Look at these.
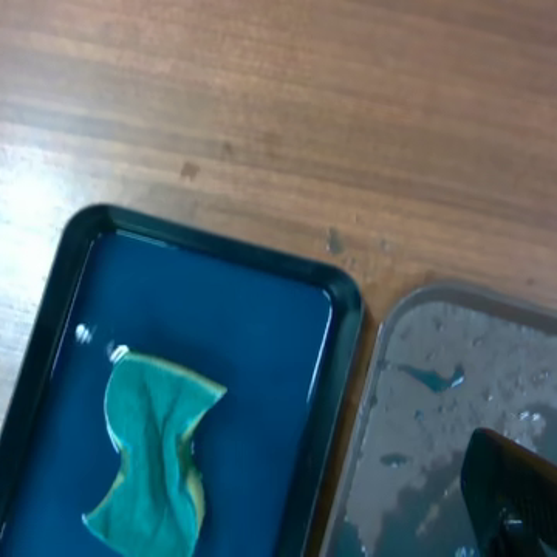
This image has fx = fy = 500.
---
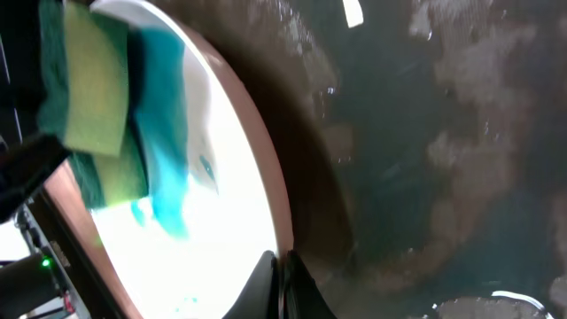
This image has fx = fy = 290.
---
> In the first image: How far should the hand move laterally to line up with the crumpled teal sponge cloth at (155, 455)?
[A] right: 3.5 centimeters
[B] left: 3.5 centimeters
B
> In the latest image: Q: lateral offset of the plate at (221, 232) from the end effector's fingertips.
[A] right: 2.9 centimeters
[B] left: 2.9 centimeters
B
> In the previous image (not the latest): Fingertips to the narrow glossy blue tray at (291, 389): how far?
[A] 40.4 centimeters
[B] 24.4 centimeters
B
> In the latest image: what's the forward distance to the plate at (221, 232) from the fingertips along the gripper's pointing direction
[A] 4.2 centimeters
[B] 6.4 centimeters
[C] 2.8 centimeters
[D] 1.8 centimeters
A
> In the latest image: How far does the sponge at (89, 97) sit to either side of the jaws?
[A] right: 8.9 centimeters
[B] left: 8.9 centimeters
B
